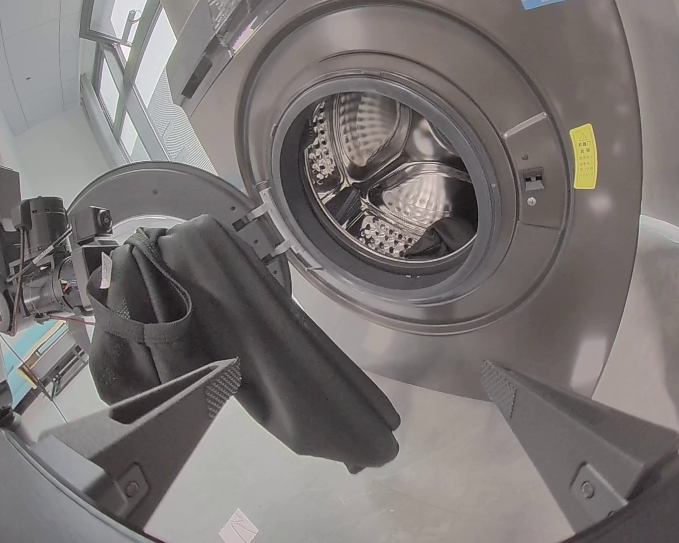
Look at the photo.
1. Straight-line distance, point (518, 344) to point (178, 63)? Answer in centimetres. Roughly is fine. Return JSON.
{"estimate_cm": 68}
2. Say the depth of point (178, 63). Answer in centimetres. Roughly is fine. Return JSON.
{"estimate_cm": 30}
3. Work out how much farther point (551, 330) lies from the camera than point (570, 80) does. Answer in centimetres. Roughly is fine. Return JSON.
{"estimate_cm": 15}
